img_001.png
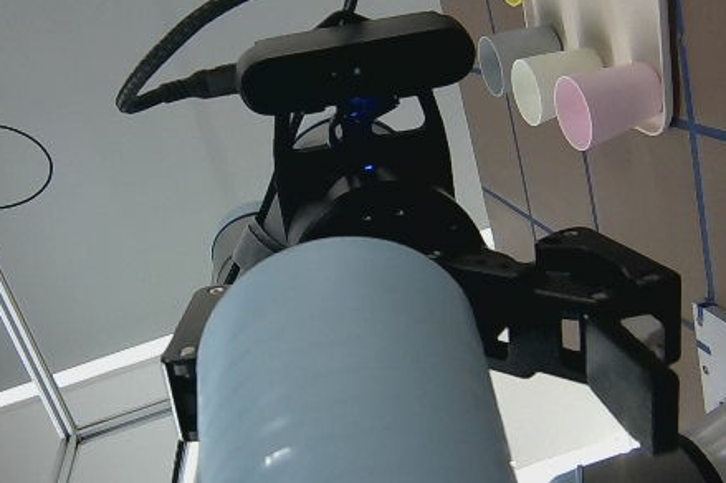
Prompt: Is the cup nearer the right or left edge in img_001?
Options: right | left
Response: right

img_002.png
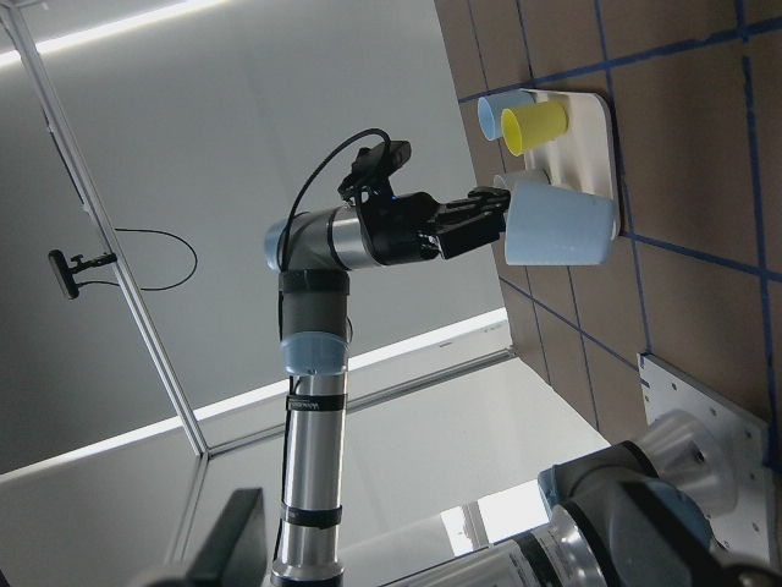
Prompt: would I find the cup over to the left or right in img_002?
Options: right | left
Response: right

